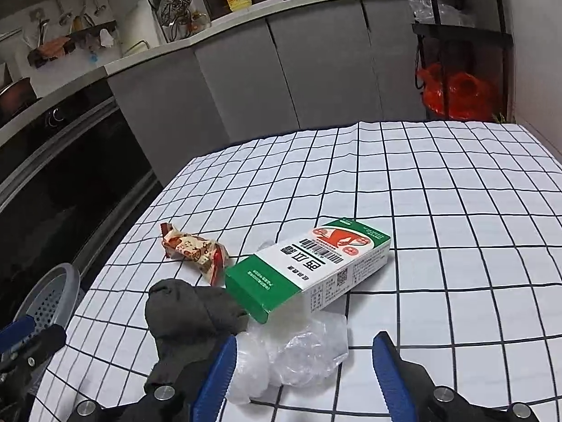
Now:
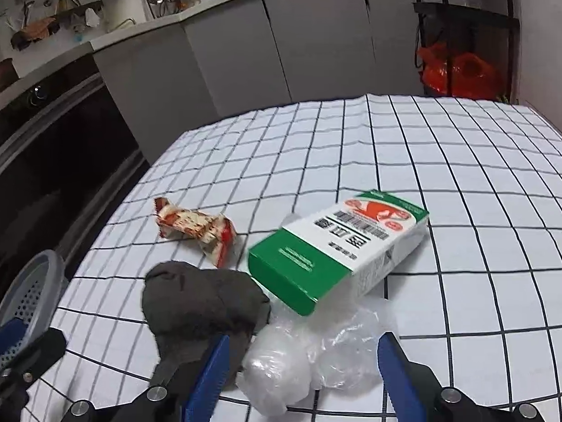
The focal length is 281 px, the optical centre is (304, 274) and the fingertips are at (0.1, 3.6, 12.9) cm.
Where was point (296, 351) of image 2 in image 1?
[257, 352]
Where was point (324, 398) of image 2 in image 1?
[286, 394]
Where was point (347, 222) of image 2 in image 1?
[309, 249]
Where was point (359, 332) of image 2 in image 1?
[309, 340]
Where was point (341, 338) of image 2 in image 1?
[292, 344]
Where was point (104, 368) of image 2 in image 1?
[113, 367]
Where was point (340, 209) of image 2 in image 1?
[306, 237]
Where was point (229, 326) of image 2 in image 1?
[213, 333]
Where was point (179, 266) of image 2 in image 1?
[175, 283]
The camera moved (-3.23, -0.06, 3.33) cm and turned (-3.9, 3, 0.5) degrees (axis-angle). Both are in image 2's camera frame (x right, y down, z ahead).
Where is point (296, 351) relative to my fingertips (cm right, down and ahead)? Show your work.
Same point in image 1: (257, 352)
Lens distortion: small
Without the rotation = (257, 352) rotated by (3.9, -3, -0.5) degrees = (243, 333)
Disparity in x = 243 - 296 = -53 px
Pixels from centre = 243 - 304 = -61 px
Depth = (focal length * move right - pixels from centre * move ahead) / disparity = (281 * (-3.23) - (-61) * 3.33) / (-53) = (-907.63 - (-203.13)) / (-53) = -704.5 / (-53) = 13.3 cm
Right of the camera = (x - centre x) * depth / focal length = (296 - 304) * 13.3 / 281 = -0.4 cm
Down from the camera = (y - centre y) * depth / focal length = (351 - 274) * 13.3 / 281 = 3.6 cm
From the fingertips = (right, down, depth) - fingertips = (-0.4, 3.6, 13.3) - (0.1, 3.6, 12.9) = (-0.5, 0.0, 0.4) cm
Would the fingertips close on that exact spot? yes
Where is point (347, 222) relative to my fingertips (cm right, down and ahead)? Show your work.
Same point in image 1: (309, 249)
Lens distortion: small
Without the rotation = (309, 249) rotated by (3.9, -3, -0.5) degrees = (294, 230)
Disparity in x = 294 - 347 = -53 px
Pixels from centre = 294 - 304 = -10 px
Depth = (focal length * move right - pixels from centre * move ahead) / disparity = (281 * (-3.23) - (-10) * 3.33) / (-53) = (-907.63 - (-33.3)) / (-53) = -874.33 / (-53) = 16.5 cm
Right of the camera = (x - centre x) * depth / focal length = (347 - 304) * 16.5 / 281 = 2.5 cm
Down from the camera = (y - centre y) * depth / focal length = (222 - 274) * 16.5 / 281 = -3.1 cm
From the fingertips = (right, down, depth) - fingertips = (2.5, -3.1, 16.5) - (0.1, 3.6, 12.9) = (2.4, -6.7, 3.6) cm
Would the fingertips close on that exact spot? no
